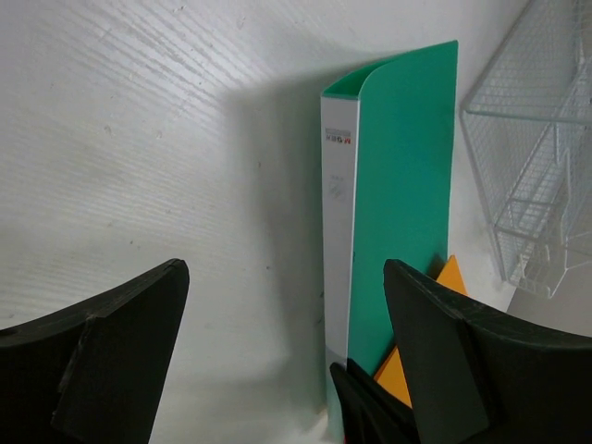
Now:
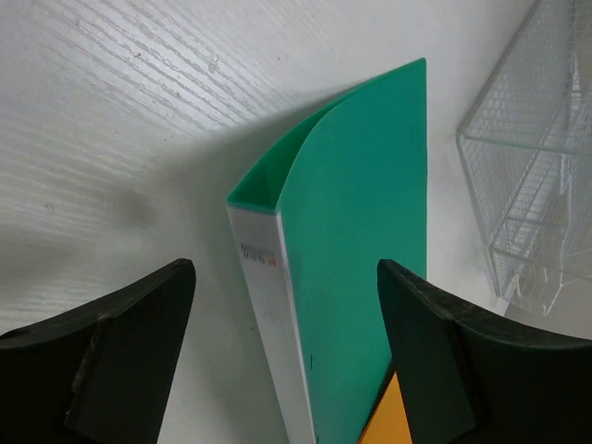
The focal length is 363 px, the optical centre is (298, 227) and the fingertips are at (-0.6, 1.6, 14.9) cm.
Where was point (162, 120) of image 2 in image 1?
[197, 65]
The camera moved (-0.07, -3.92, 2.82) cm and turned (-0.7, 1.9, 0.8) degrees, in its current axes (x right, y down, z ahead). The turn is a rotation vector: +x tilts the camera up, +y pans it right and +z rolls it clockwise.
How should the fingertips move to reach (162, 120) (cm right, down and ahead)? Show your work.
Match in image 1: (197, 65)
Lens distortion: small
Without the rotation = (197, 65) rotated by (0.7, -1.9, -0.8) degrees = (181, 60)
Parallax in y = 60 - 120 = -60 px
Pixels from centre = 60 - 227 = -167 px
Depth = (focal length * move down - pixels from centre * move ahead) / parallax = (363 * (-3.92) - (-167) * 2.82) / (-60) = (-1422.96 - (-470.94)) / (-60) = -952.02 / (-60) = 15.9 cm
Right of the camera = (x - centre x) * depth / focal length = (162 - 298) * 15.9 / 363 = -6.0 cm
Down from the camera = (y - centre y) * depth / focal length = (120 - 227) * 15.9 / 363 = -4.7 cm
Offset = (right, down, depth) - fingertips = (-6.0, -4.7, 15.9) - (-0.6, 1.6, 14.9) = (-5.4, -6.3, 1.0) cm
Between the fingers? no
